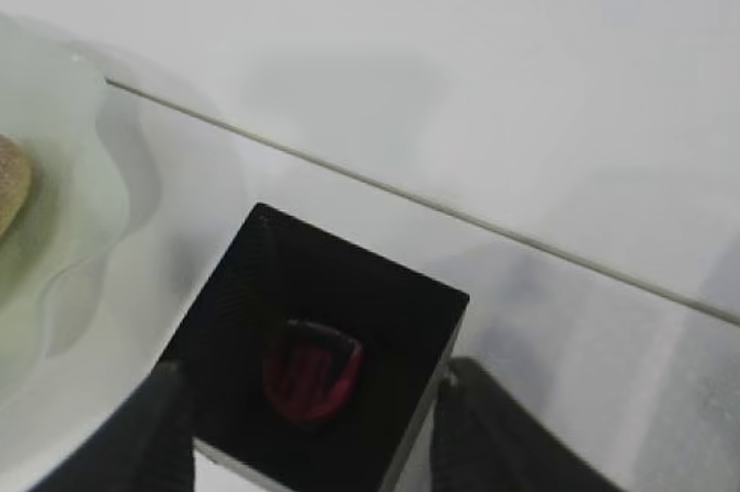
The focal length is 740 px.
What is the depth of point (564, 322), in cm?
31.3
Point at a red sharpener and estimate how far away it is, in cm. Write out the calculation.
Location: (311, 370)
Endpoints: (287, 420), (330, 327)
Apparent size = sqrt((330 - 287)^2 + (420 - 327)^2) = 102 px
Actual size: about 4.1 cm
Distance from the camera = focal length * actual size / apparent size = 740 * 4.1 / 102 = 29.7 cm
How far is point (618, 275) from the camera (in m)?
0.319
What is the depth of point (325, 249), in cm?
23.1
